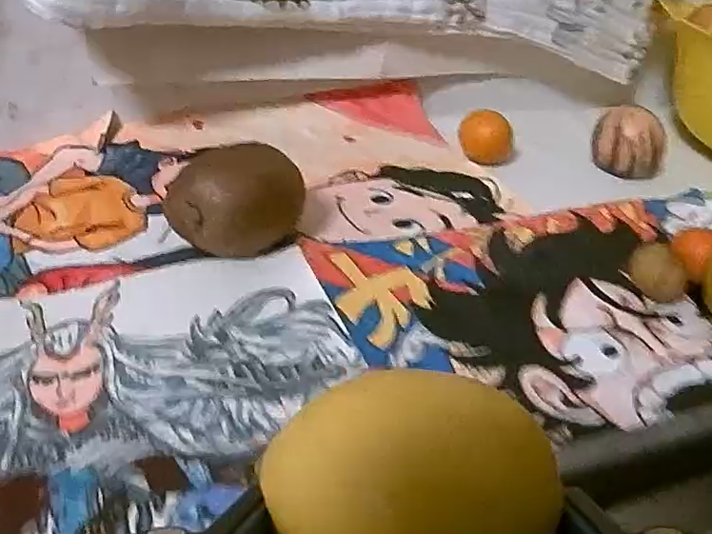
**Question:** If the smooth yellow fruit @ (409, 492) were slid to the striped brown ball, which way would it move in the image, down or up?
**Answer:** up

**Question:** Would moving the brown kiwi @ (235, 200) left or right bring it to the horizontal centre of the image?
**Answer:** right

**Question:** When the striped brown ball is moved to the smooth yellow fruit @ (409, 492), does it go right or left in the photo?
**Answer:** left

**Question:** To reach the brown kiwi, which is stationary, would the smooth yellow fruit @ (409, 492) move closer to the camera or farther from the camera?
**Answer:** farther

**Question:** Does the brown kiwi span more than 4 cm in width?
**Answer:** yes

